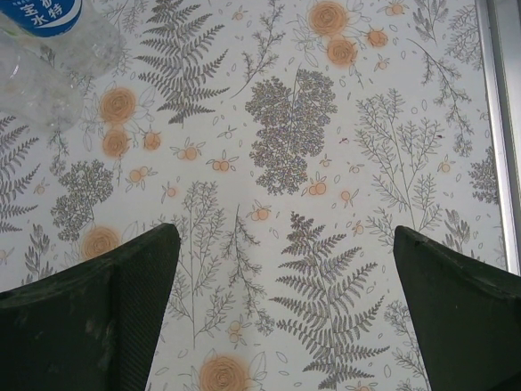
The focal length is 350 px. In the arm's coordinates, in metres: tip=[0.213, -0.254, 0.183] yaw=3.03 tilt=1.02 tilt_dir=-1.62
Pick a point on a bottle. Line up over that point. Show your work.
Bottle: pixel (46, 4)
Where the gripper would land: (306, 237)
Gap right in the image: about -0.199 m
Gap up in the image: about 0.180 m
Image right, in the arm's axes = (cos(yaw), sin(yaw)) = (cos(3.03), sin(3.03)) = (-0.994, 0.111)
Image up, in the arm's axes = (-sin(yaw), cos(yaw)) = (-0.111, -0.994)
Move = gap right * image right + gap up * image up = -0.199 * (-0.994, 0.111) + 0.180 * (-0.111, -0.994) = (0.178, -0.201) m
Goal = tip + move = (0.213, -0.254) + (0.178, -0.201) = (0.391, -0.455) m
Distance to move = sqrt(0.178^2 + (-0.201)^2) = 0.268 m
Lined up before moving (within 0.02 m)? 0.268 >= 0.02, so no
